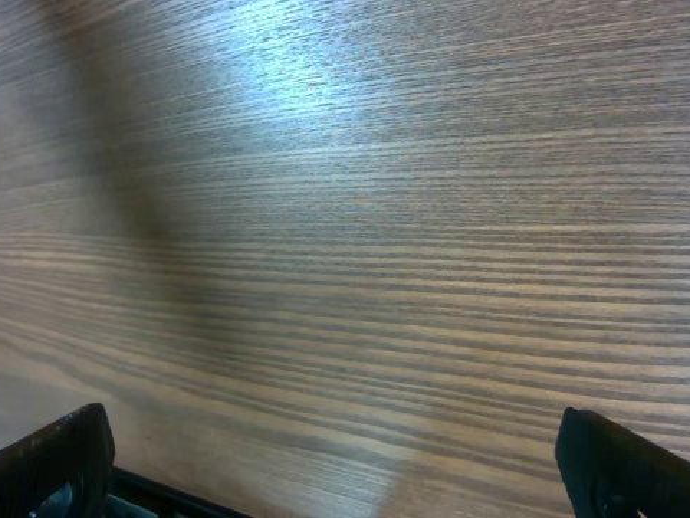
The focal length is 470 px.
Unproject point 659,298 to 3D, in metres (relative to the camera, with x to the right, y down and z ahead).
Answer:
(0.117, 0.015, 0.172)

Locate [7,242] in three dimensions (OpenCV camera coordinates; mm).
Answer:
(-273, -13, 374)

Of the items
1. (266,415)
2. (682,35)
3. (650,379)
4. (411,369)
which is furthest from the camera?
(266,415)

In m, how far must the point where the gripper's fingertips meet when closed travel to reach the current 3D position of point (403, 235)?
0.127

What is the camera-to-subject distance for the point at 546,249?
18.4 cm

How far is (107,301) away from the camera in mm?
340

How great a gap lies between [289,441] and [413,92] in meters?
0.227

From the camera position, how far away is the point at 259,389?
29.7 centimetres

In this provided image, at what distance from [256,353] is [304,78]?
0.534 ft

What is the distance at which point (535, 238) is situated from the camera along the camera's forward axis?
18.4 cm

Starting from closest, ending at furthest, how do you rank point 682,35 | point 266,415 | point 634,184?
point 682,35 → point 634,184 → point 266,415

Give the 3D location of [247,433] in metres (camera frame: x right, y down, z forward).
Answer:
(-0.067, 0.120, 0.320)

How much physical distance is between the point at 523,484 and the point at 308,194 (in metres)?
0.178

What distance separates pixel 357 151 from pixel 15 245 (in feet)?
1.047

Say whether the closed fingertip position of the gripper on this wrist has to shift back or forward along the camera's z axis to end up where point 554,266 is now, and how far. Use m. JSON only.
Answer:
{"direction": "forward", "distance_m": 0.090}

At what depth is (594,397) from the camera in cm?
19.7

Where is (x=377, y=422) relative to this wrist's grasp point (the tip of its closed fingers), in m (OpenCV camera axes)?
(0.018, 0.056, 0.165)

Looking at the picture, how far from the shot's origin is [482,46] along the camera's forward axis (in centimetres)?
16.8

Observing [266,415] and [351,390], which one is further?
[266,415]

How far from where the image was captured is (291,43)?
20.1 cm

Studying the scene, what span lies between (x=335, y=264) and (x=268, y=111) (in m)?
0.080

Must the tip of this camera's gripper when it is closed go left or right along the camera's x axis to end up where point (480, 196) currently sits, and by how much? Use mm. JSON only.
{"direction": "right", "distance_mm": 55}

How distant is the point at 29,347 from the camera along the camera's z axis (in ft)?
1.401

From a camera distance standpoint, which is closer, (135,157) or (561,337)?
(561,337)

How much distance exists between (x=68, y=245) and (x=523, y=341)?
31.2cm

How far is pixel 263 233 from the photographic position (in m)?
0.247
